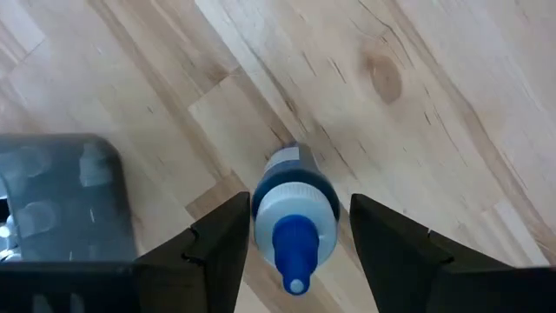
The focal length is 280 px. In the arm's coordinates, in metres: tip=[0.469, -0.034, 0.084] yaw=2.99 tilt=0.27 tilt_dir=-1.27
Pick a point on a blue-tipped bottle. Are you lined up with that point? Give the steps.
Blue-tipped bottle: at (296, 207)
Where the gripper would land: (306, 208)
Error right in the image ≈ -0.003 m
Error up in the image ≈ 0.007 m
Image right, in the arm's axes = (cos(yaw), sin(yaw)) = (cos(2.99), sin(2.99)) = (-0.989, 0.151)
Image up, in the arm's axes = (-sin(yaw), cos(yaw)) = (-0.151, -0.989)
Move = error right * image right + error up * image up = -0.003 * (-0.989, 0.151) + 0.007 * (-0.151, -0.989) = (0.002, -0.007) m
New position = tip + move = (0.469, -0.034) + (0.002, -0.007) = (0.471, -0.041) m
Length of the move = sqrt(0.002^2 + (-0.007)^2) = 0.007 m
Lined up (within 0.02 m)? 0.007 < 0.02, so yes
